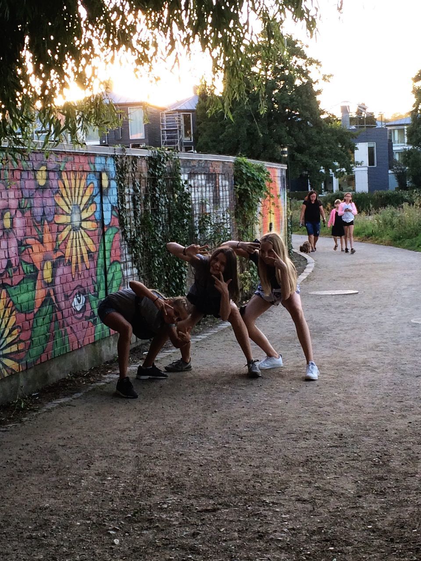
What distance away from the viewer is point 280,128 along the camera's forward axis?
5581cm

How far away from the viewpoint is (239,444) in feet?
17.8

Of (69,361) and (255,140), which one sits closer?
(69,361)

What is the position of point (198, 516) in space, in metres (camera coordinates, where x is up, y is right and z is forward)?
(-1.32, -0.07, 4.19)

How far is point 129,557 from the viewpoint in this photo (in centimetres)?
374

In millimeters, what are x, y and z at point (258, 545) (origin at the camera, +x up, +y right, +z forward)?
(-1343, 243, 3807)

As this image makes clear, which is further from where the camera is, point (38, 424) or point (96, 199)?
point (96, 199)

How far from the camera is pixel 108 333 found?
28.1ft

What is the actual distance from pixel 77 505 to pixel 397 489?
1900mm

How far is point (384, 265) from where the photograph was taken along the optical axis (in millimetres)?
17609

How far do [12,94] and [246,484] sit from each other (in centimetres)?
284

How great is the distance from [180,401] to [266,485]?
2142 millimetres

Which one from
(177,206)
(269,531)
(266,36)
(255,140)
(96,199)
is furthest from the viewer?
(255,140)

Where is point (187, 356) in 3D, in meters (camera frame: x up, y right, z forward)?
(-0.80, -0.25, 7.93)

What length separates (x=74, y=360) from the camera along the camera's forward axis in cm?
779

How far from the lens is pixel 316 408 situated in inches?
248

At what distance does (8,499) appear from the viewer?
4.55m

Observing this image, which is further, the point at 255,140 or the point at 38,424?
the point at 255,140

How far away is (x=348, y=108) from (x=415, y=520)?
75.1 m

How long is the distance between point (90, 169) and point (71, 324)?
170 centimetres

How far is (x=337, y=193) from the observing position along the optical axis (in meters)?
55.3

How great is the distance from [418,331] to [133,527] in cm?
635

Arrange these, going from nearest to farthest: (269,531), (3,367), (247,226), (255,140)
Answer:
(269,531)
(3,367)
(247,226)
(255,140)
